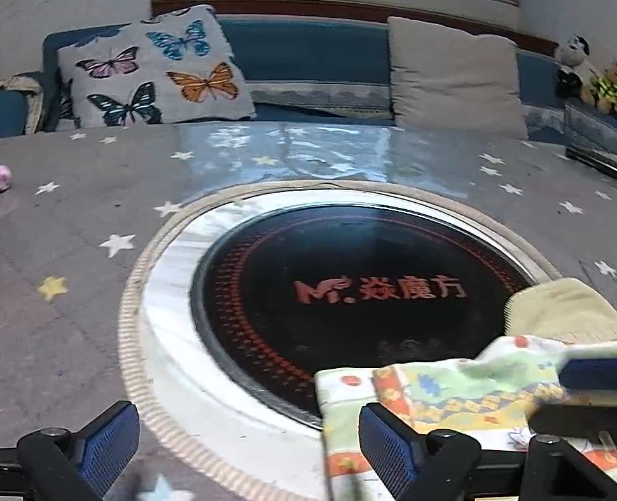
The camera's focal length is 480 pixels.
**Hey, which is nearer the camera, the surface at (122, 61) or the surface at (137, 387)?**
surface at (137, 387)

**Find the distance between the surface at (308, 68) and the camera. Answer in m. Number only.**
1.78

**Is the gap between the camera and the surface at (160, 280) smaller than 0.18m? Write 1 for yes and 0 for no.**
0

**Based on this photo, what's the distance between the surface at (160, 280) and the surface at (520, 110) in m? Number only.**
1.94

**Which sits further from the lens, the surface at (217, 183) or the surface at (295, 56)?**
surface at (295, 56)

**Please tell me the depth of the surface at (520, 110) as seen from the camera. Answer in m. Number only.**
1.81

